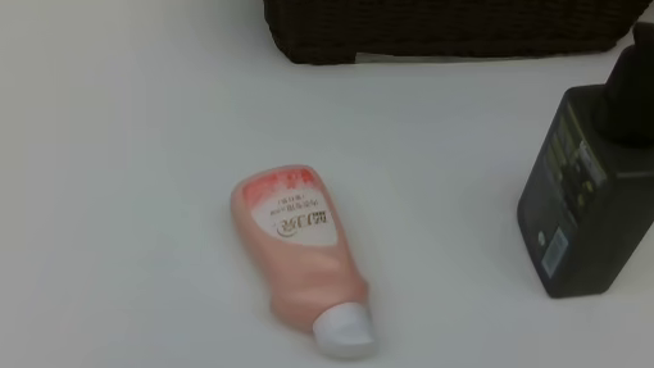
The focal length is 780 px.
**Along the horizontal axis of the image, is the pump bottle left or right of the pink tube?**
right

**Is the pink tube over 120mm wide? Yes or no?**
no

